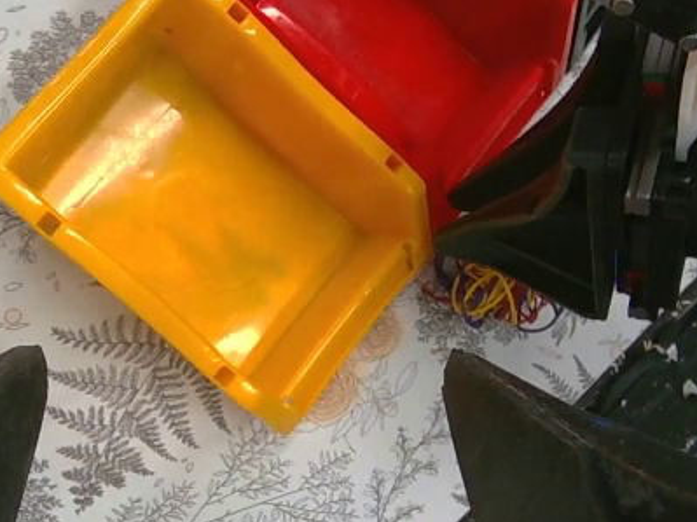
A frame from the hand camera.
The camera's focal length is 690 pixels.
object width the glossy yellow plastic bin (cm) ... 11.9
the glossy yellow plastic bin length estimate (cm) ... 17.2
the glossy yellow plastic bin depth (cm) ... 33.9
